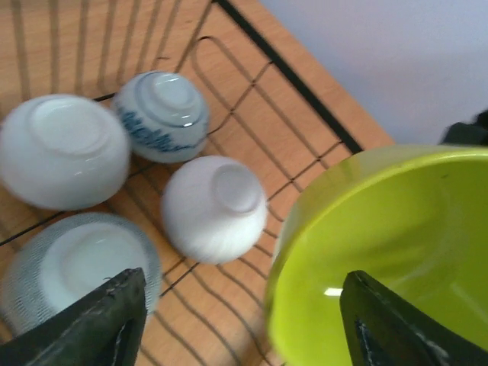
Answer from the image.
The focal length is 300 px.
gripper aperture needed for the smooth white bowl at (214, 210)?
I'd estimate 10.8 centimeters.
